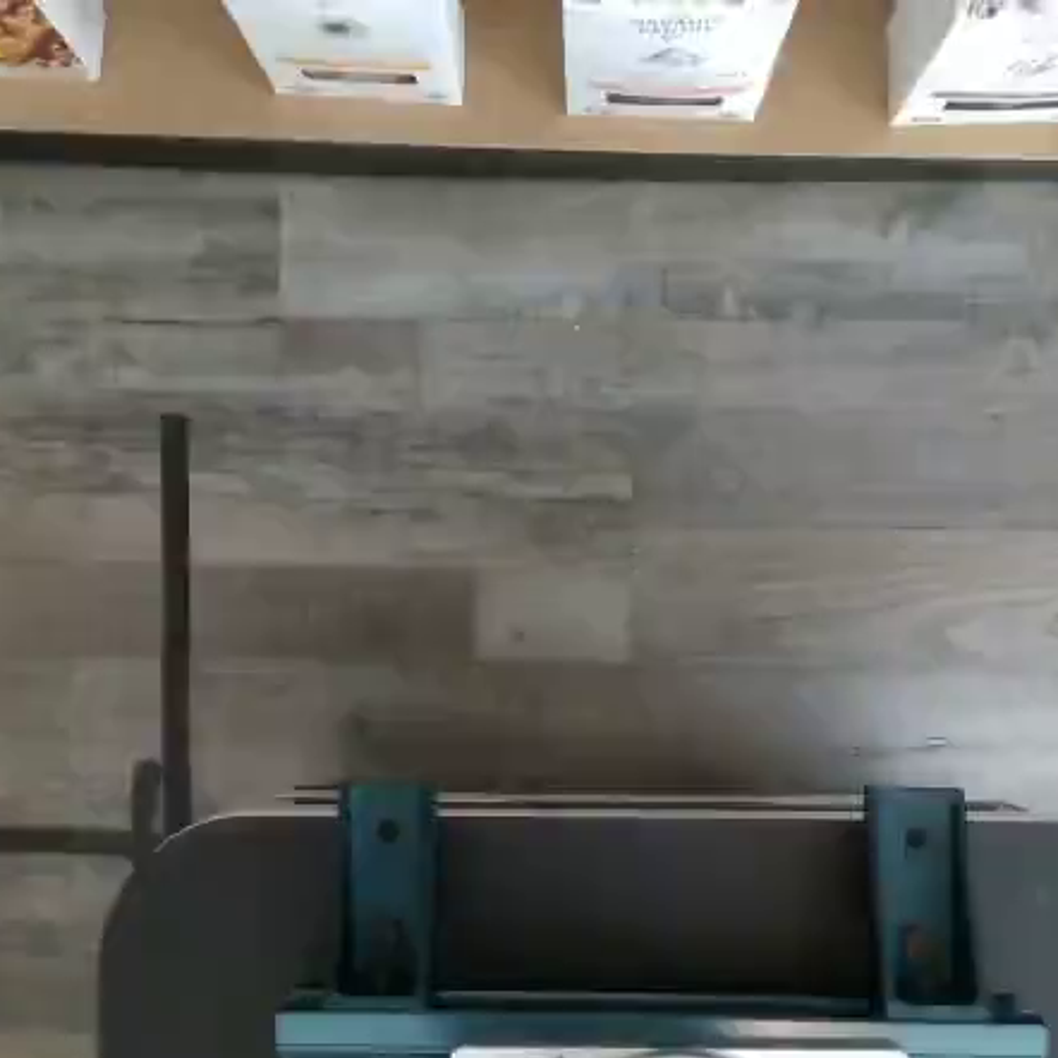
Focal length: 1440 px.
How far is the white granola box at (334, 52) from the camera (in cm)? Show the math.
Physical size ≈ 12.2 cm
Endpoints: (254, 52), (463, 52)
Size in the image = 463 − 254 = 209 px
Distance from the camera = focal length × physical size / size in the image = 1440 × 12.2 / 209 = 84.1 cm
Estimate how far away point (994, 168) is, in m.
0.952
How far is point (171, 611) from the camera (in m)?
0.993
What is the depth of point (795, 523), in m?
0.984
